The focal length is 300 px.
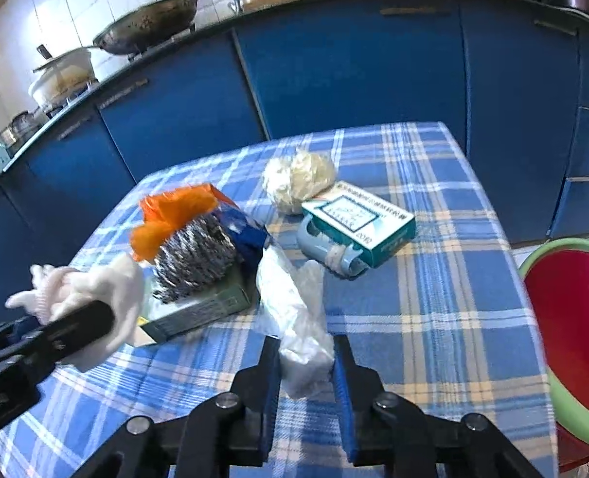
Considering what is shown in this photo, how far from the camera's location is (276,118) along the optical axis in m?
0.61

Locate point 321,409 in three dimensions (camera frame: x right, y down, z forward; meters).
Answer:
(0.014, 0.093, 0.143)

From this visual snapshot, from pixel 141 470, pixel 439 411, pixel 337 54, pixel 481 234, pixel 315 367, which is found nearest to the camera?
pixel 141 470

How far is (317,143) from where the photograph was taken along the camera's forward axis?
41.0cm

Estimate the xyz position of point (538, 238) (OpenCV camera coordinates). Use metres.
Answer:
(0.825, -0.025, 0.763)

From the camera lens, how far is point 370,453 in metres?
0.06

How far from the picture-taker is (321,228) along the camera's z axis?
25.1 centimetres

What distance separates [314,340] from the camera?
0.355 ft

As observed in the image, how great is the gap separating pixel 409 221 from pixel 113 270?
198mm

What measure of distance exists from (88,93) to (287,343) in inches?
30.17

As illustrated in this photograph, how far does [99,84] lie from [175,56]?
206mm

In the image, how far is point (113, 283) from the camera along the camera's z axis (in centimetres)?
13.3

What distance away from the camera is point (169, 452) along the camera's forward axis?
2.31 inches

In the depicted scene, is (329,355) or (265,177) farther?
(265,177)

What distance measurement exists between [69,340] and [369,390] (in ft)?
0.43

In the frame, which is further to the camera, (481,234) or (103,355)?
(481,234)

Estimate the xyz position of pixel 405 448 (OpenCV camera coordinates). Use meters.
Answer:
(0.026, 0.048, 0.053)

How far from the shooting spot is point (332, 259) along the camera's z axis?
0.21 meters

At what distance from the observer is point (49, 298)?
0.384 ft

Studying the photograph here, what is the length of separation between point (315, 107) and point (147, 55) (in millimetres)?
388

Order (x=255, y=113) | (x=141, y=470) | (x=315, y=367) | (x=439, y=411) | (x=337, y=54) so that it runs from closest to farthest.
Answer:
(x=141, y=470), (x=315, y=367), (x=439, y=411), (x=337, y=54), (x=255, y=113)

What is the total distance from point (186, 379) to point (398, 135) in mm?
372
